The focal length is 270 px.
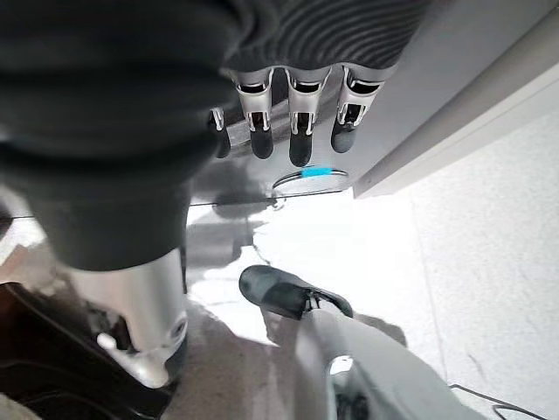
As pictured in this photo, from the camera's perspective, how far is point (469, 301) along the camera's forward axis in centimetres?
49.6

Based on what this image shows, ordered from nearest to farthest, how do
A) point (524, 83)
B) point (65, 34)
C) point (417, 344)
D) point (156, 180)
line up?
point (65, 34), point (156, 180), point (524, 83), point (417, 344)

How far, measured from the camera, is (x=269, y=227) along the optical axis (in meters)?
0.53

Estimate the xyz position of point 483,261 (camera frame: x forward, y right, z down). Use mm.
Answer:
(508, 398, 70)

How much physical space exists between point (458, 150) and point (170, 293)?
339 mm

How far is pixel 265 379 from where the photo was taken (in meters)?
0.49

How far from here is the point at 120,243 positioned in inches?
2.85

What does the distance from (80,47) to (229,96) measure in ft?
0.10

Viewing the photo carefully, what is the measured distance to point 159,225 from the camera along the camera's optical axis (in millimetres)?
75

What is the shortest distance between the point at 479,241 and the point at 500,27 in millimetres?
478

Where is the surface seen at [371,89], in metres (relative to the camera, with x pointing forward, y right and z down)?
(0.120, 0.046, -0.058)

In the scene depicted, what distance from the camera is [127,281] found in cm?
8.3

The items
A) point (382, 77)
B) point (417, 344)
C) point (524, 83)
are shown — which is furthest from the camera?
point (417, 344)

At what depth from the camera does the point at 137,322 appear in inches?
3.42

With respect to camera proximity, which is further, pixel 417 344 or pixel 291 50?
pixel 417 344

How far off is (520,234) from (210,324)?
23.74 inches

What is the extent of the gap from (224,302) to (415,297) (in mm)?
345

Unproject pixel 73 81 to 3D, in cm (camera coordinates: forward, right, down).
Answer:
(4.5, -3.1, -2.3)

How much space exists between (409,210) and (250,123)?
1.518ft

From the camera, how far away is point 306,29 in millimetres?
64

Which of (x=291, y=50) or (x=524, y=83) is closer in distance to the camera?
(x=291, y=50)

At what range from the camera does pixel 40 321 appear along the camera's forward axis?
434 millimetres

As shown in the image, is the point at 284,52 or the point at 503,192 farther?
the point at 503,192
